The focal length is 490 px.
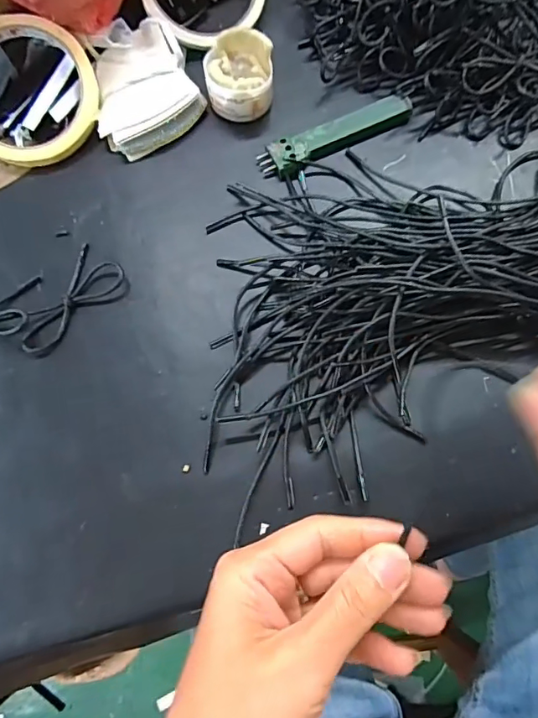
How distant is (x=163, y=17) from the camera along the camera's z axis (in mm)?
344

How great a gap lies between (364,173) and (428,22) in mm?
104

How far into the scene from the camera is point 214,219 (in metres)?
0.32

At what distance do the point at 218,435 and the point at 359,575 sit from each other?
11.6 cm

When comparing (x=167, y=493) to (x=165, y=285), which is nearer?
(x=167, y=493)

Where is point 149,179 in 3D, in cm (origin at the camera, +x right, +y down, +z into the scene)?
(-8.1, -12.2, 33.2)

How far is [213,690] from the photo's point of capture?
163mm

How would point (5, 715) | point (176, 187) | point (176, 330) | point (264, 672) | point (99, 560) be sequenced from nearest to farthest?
1. point (264, 672)
2. point (99, 560)
3. point (176, 330)
4. point (176, 187)
5. point (5, 715)

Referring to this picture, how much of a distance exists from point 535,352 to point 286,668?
0.23m

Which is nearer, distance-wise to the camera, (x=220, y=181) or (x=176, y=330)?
(x=176, y=330)

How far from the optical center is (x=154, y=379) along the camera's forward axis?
28.9 centimetres

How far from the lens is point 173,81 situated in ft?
1.09

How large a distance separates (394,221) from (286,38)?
0.575ft

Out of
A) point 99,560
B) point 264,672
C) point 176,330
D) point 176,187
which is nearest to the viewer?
point 264,672

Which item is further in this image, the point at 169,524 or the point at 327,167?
the point at 327,167

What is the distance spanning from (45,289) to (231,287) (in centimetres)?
11.6

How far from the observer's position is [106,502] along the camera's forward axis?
26.7 centimetres

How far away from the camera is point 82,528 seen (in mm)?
263

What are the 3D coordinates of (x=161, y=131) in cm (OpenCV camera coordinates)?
(-7.3, -15.4, 33.2)

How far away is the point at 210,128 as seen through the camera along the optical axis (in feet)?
1.14

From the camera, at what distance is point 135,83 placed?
33.2cm

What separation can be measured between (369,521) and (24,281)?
25.2cm

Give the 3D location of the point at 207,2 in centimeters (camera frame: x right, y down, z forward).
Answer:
(-4.7, -27.2, 37.5)
